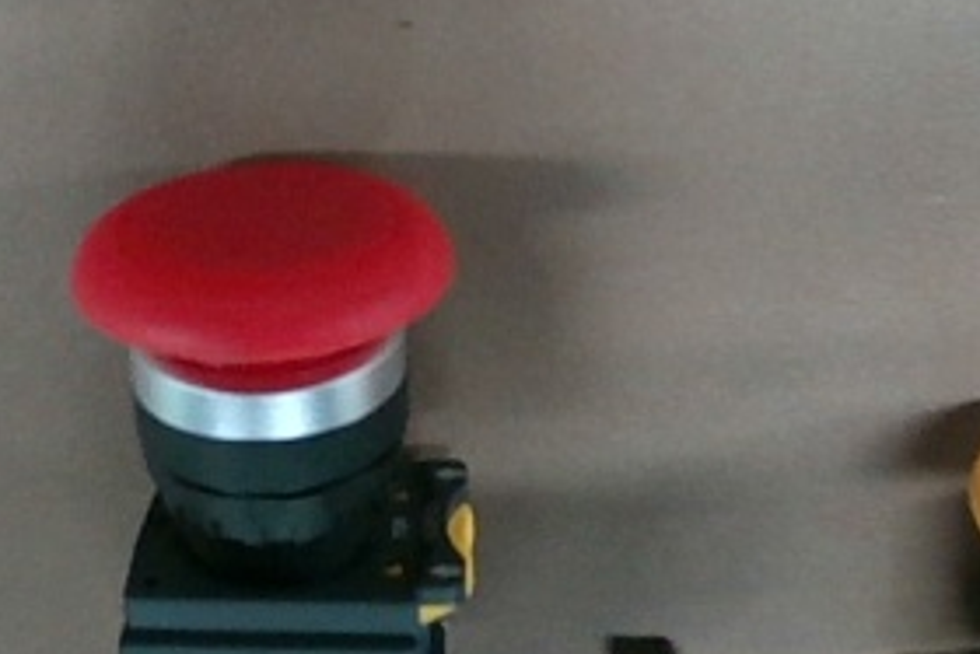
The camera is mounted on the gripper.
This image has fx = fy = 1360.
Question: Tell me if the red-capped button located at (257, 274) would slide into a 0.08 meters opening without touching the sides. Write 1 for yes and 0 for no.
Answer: 1

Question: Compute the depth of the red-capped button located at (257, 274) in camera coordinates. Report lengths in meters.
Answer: 0.133 meters.

